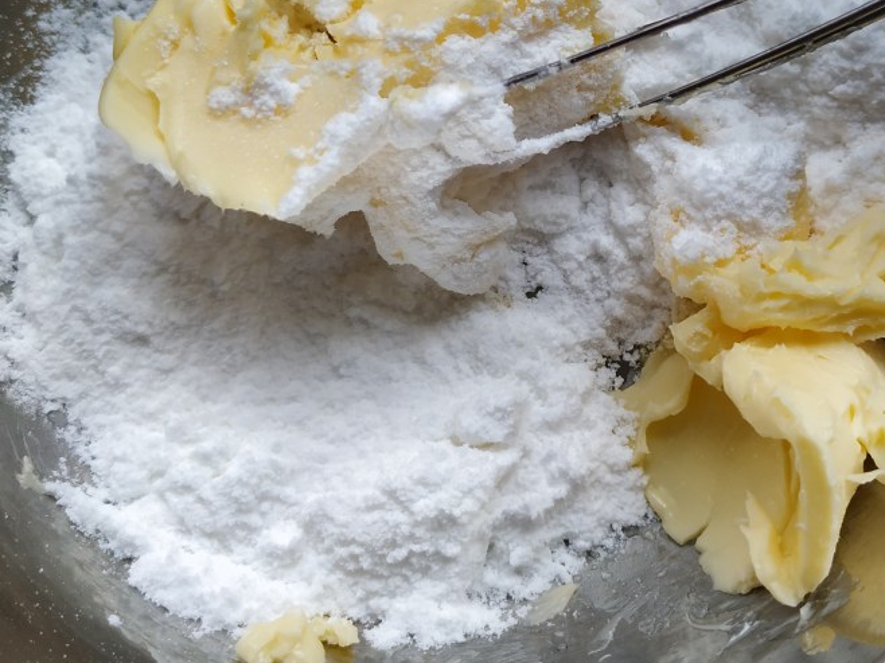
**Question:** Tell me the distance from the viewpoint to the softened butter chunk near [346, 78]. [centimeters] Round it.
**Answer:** Approximately 26 centimeters.

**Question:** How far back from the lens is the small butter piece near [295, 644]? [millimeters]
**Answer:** The camera is 262 millimeters from the small butter piece near [295, 644].

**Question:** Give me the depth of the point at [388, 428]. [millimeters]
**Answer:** Around 277 millimeters.

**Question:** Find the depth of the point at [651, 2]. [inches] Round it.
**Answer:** I'd say 11 inches.

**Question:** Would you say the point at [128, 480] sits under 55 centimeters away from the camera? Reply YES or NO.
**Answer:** YES.

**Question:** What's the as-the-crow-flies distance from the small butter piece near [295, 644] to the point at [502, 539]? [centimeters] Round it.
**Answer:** About 4 centimeters.

